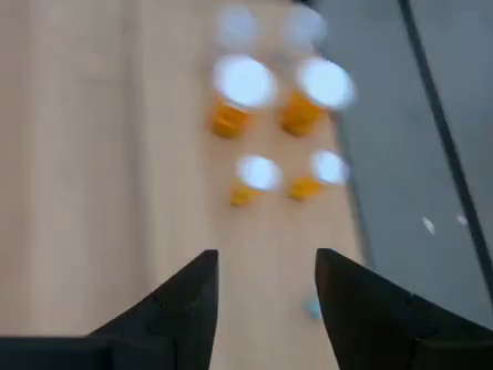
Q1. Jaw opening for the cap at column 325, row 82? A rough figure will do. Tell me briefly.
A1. 5 cm or so.

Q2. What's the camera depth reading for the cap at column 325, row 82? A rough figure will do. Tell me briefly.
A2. Close to 30 cm.

